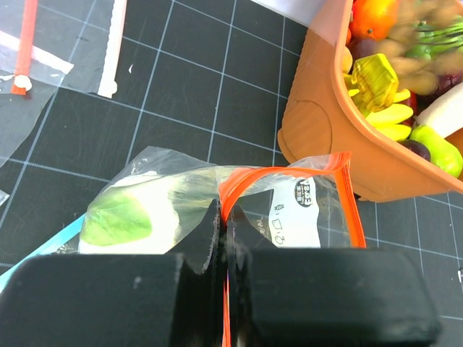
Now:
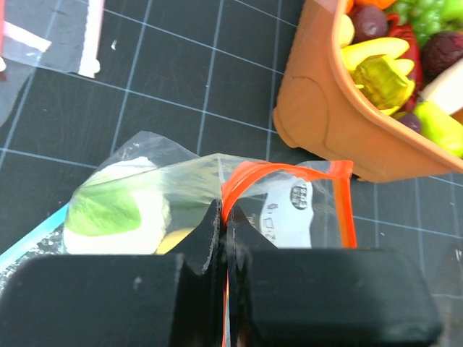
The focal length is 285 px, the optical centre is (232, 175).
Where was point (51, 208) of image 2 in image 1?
[66, 219]
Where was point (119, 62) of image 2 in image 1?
[135, 84]
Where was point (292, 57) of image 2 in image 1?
[296, 83]
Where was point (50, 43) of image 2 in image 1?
[73, 65]
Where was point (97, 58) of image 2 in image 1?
[115, 80]
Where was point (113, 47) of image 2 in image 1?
[130, 70]
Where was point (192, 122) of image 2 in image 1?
[201, 141]
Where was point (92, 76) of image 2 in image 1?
[110, 96]
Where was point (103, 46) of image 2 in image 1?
[120, 69]
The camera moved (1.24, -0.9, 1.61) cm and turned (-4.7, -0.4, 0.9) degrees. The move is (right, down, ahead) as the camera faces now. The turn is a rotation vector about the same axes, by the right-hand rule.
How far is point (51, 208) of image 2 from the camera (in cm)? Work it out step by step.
Match in image 1: (66, 219)
Lens distortion: small
With the camera's turn undone = (66, 219) rotated by (4.7, 0.4, -0.9) degrees = (71, 198)
Disparity in x = 71 - 51 = 20 px
Pixels from centre = 71 - 232 = -161 px
Depth = (focal length × move right - pixels from centre × move ahead) / disparity = (285 × 1.24 - (-161) × 1.61) / 20 = (353.4 - (-259.21)) / 20 = 612.61 / 20 = 30.6 cm
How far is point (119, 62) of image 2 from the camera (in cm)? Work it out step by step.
Match in image 1: (135, 84)
Lens distortion: small
With the camera's turn undone = (135, 84) rotated by (4.7, 0.4, -0.9) degrees = (133, 59)
Disparity in x = 133 - 119 = 14 px
Pixels from centre = 133 - 232 = -99 px
Depth = (focal length × move right - pixels from centre × move ahead) / disparity = (285 × 1.24 - (-99) × 1.61) / 14 = (353.4 - (-159.39)) / 14 = 512.79 / 14 = 36.6 cm
